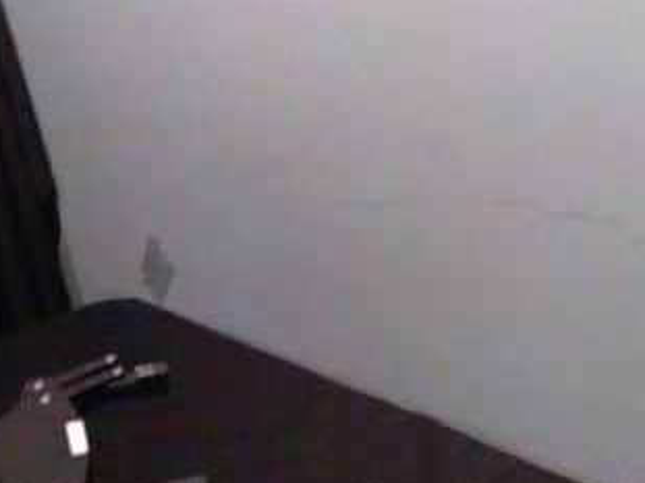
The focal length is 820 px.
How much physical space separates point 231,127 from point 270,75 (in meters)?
0.075

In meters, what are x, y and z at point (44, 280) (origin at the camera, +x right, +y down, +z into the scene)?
(-0.349, 0.049, 0.997)

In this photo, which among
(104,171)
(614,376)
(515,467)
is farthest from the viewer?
(104,171)

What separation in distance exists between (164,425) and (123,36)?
0.366 meters

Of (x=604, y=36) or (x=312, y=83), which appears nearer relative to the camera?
(x=604, y=36)

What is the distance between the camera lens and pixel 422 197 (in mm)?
560

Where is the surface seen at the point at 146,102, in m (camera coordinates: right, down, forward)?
(-0.167, -0.131, 0.769)

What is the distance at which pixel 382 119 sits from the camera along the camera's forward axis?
0.564m

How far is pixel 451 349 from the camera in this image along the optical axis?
1.910 ft

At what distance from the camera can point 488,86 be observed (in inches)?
19.54

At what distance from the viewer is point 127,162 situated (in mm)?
830

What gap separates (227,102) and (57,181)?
0.375 meters

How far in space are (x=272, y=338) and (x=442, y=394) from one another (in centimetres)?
19.3

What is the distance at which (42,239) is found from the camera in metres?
0.985

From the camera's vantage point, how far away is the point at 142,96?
77.2cm

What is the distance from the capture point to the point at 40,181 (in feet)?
3.169

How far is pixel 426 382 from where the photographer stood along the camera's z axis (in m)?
0.612

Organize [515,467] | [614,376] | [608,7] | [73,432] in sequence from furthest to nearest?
[515,467] > [614,376] > [608,7] > [73,432]

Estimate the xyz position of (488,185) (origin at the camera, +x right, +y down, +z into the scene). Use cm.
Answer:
(10.1, -3.4, 51.8)

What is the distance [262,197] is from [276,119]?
0.075 m

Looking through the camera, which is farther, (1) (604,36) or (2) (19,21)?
(2) (19,21)

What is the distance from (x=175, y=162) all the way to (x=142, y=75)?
86mm

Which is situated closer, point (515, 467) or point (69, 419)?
point (69, 419)
